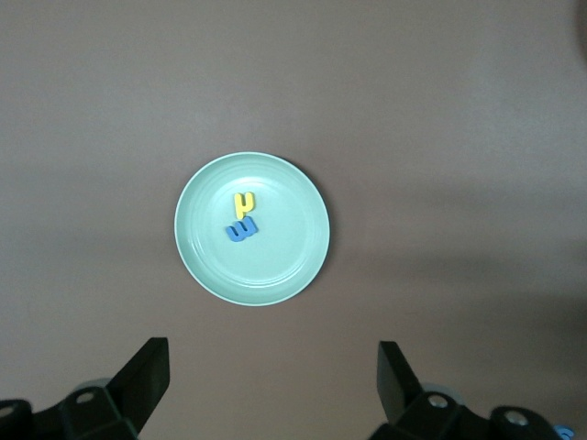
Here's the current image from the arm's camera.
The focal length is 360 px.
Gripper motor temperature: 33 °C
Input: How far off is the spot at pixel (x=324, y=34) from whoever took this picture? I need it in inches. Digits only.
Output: 16.7
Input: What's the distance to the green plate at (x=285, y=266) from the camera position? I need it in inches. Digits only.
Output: 18.7
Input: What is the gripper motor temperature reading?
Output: 33 °C
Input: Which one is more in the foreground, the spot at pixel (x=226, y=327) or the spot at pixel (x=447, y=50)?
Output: spot at pixel (x=447, y=50)
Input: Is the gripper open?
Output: Yes, its two black fingers are spread apart.
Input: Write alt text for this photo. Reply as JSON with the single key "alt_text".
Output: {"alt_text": "A round mint-green plate holding a yellow and a blue letter-shaped piece on a plain grayish-brown surface, with black gripper fingers at the bottom edge."}
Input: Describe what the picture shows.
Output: A mint-green plate with two small letter-shaped pieces, one yellow and one blue, sits on a grayish-brown surface in front of a black robot gripper.
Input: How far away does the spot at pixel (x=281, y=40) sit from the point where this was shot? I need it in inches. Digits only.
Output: 16.9
